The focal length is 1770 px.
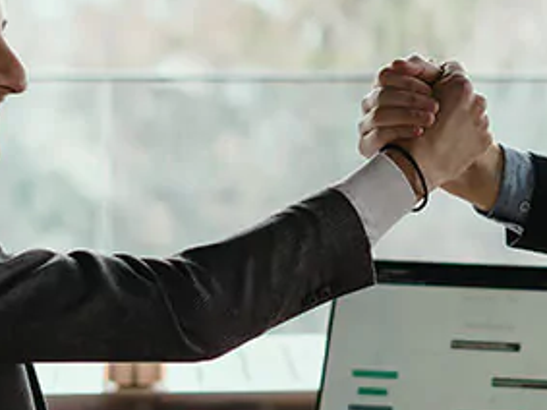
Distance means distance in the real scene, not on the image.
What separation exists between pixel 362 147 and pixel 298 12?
4.65 feet

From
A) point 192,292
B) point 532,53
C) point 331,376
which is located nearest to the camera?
point 192,292

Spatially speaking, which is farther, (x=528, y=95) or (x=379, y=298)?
(x=528, y=95)

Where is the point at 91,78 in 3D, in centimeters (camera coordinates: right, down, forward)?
(-36, -25, 362)

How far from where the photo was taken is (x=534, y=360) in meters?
2.31

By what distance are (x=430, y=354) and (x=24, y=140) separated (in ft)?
4.97

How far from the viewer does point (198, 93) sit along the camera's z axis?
11.9ft

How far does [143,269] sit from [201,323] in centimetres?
8

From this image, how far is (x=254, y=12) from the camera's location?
141 inches

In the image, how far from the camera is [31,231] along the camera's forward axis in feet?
12.1

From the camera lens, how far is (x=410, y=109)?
2172 mm

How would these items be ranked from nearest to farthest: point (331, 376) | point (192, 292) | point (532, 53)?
point (192, 292)
point (331, 376)
point (532, 53)

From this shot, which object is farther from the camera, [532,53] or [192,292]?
[532,53]

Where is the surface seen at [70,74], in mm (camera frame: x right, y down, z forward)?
(-404, -262, 3622)

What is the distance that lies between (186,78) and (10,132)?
1.22 feet

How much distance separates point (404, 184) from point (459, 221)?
1669 mm

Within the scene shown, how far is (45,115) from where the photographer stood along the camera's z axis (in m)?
3.65

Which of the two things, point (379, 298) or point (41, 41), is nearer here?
point (379, 298)

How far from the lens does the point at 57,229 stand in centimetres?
368

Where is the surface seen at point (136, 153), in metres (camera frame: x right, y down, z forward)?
(-0.28, -0.10, 3.65)

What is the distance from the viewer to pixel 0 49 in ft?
6.63

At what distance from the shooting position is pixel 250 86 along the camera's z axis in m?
3.61

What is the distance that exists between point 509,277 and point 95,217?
4.85ft
